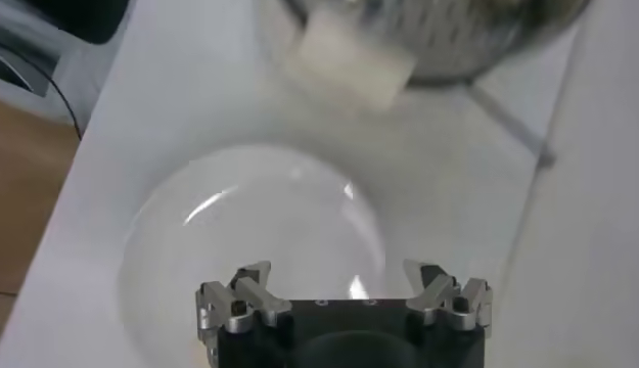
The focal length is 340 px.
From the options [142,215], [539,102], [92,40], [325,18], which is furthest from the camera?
[92,40]

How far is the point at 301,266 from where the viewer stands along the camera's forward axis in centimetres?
42.2

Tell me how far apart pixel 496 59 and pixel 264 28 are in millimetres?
270

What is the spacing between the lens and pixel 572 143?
49.4 cm

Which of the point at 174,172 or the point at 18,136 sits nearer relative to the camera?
the point at 174,172

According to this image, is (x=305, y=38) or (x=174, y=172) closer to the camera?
(x=305, y=38)

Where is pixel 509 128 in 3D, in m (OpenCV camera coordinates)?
(0.286, -0.084, 0.503)

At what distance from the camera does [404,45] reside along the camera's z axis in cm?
31.4

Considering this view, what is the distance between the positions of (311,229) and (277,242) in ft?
0.147

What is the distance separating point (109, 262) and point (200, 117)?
0.196 meters

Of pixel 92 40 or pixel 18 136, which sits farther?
pixel 18 136

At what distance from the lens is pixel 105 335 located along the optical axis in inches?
14.80

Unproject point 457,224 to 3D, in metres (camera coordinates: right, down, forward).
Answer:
(0.199, 0.058, 0.482)

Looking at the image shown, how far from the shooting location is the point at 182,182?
0.382 m

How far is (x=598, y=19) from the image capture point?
53.1 cm

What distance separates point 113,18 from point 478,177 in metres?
0.906

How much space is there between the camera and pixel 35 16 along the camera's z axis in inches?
31.22

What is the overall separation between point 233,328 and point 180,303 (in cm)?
29.1

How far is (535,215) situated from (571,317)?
0.503 ft

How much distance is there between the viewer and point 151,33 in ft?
1.292

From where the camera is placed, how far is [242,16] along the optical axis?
41.6cm

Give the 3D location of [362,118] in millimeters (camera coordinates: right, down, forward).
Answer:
(57, -88, 451)

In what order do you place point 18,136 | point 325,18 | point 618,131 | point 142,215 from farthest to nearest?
point 18,136, point 618,131, point 142,215, point 325,18
